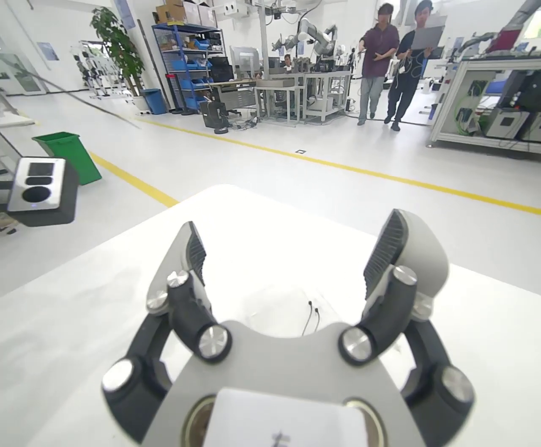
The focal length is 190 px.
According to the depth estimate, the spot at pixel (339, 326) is 2.4 inches from the camera.
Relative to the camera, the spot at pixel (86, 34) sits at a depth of 164.9 inches.
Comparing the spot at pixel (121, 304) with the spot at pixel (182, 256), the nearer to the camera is the spot at pixel (182, 256).
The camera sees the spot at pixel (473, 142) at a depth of 86.7 inches.
